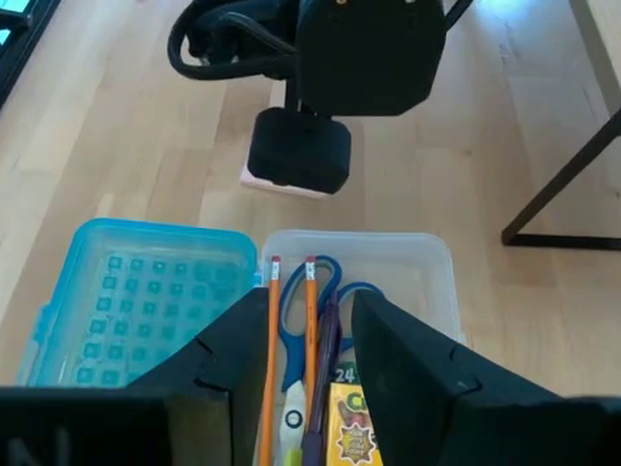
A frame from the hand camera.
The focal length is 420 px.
Prompt: sideways offset the yellow-green crayon box at (349,421) vs gripper
Response: Seen from the wrist camera, the yellow-green crayon box at (349,421) is offset from the fingertips by 3.4 cm to the right.

Prompt: remaining gripper advance to the yellow-green crayon box at (349,421)?
Response: Along where the gripper points, the separation between its tips and the yellow-green crayon box at (349,421) is 9.7 cm.

